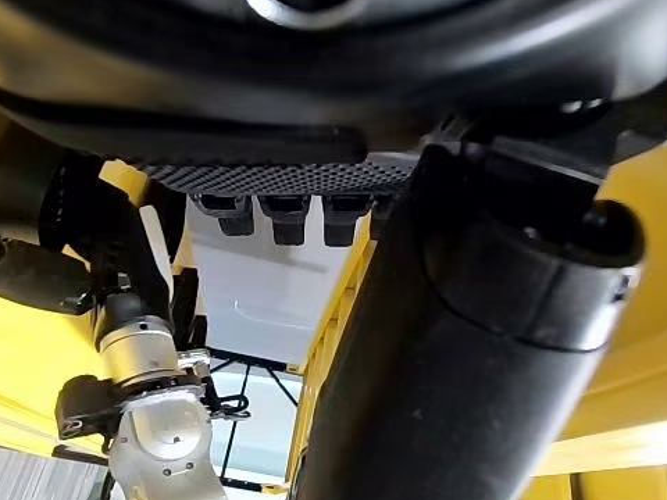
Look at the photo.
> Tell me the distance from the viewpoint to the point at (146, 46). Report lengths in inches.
The depth is 2.1 in.
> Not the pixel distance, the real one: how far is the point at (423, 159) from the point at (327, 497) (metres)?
Just about 0.067 m.
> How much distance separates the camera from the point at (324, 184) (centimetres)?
It's roughly 10.0 cm from the lens.
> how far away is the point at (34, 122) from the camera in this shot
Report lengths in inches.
2.6 in from the camera.
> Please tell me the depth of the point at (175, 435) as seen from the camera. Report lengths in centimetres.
It's 27.5 cm away.
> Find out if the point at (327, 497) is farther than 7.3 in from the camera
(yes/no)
no
